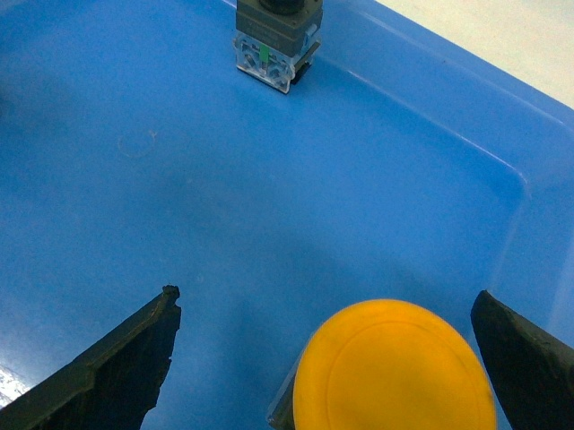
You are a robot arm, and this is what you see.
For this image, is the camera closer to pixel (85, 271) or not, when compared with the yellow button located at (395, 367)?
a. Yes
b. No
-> b.
